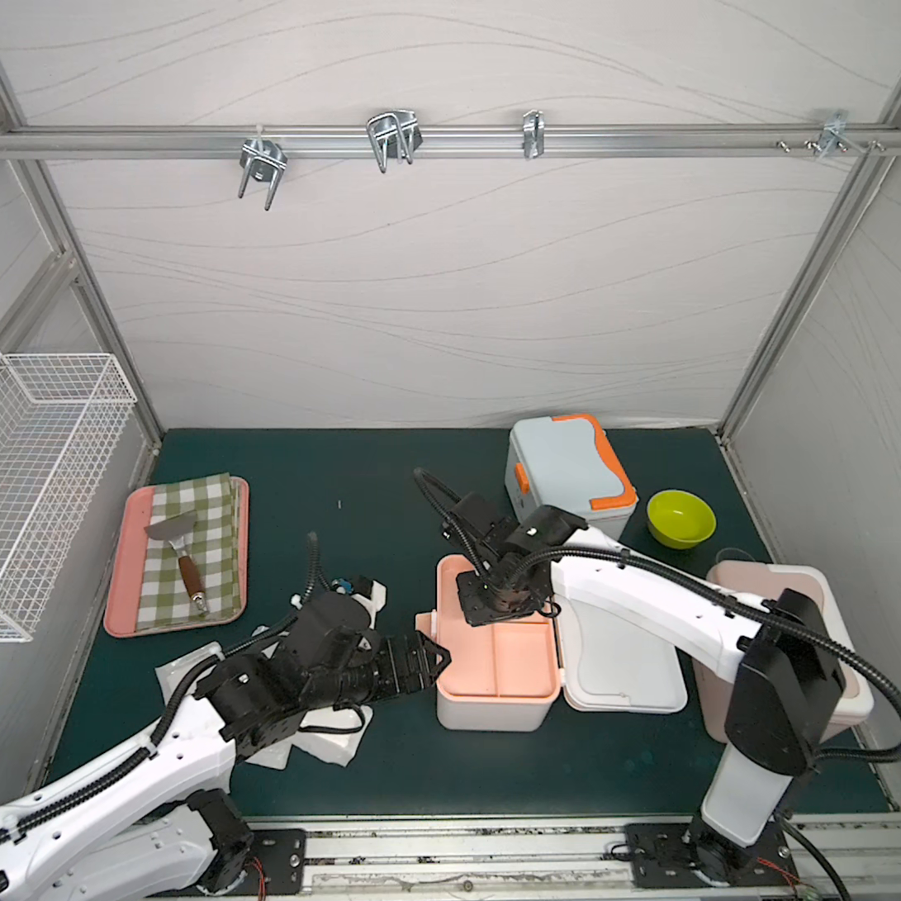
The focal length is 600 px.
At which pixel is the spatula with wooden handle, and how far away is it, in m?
(183, 524), 1.082 m
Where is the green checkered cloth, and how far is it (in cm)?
(214, 544), 105.0 cm
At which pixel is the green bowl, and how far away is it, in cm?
(677, 518), 108.6 cm
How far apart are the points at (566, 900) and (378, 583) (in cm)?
44.6
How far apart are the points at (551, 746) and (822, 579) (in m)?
0.445
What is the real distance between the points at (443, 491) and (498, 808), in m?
0.424
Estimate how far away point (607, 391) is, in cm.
120.0
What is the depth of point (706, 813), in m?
0.649
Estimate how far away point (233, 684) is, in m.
0.549
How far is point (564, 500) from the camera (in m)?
0.931
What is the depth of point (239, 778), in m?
0.806
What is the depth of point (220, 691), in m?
0.548
